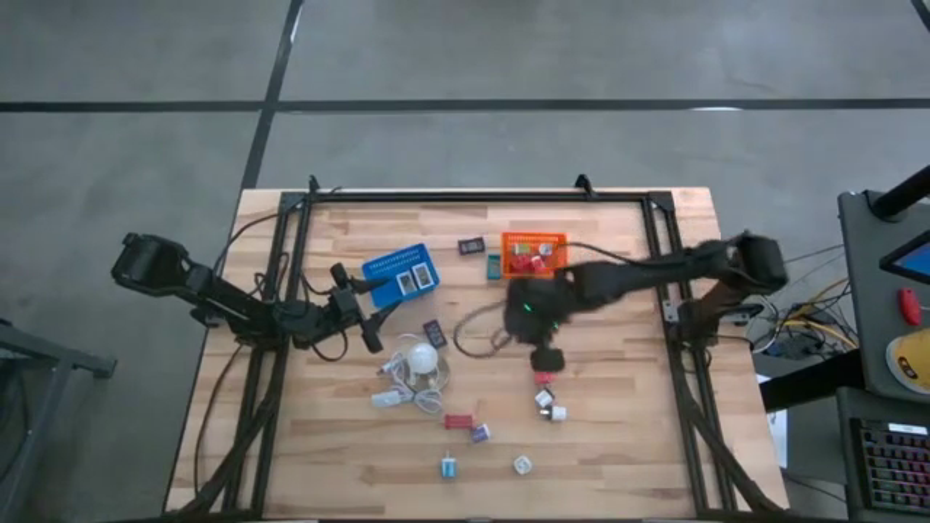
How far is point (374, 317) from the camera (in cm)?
88.6
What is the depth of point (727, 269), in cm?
64.9
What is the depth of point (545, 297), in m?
0.769
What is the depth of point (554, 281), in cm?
78.0
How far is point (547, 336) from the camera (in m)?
0.879
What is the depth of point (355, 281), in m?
0.904
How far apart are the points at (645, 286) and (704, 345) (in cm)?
30.5
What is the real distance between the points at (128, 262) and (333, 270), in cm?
33.0
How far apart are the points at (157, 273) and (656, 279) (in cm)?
76.1
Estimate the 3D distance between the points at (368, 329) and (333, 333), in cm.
6.7
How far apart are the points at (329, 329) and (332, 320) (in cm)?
1.7
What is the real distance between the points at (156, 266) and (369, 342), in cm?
36.5
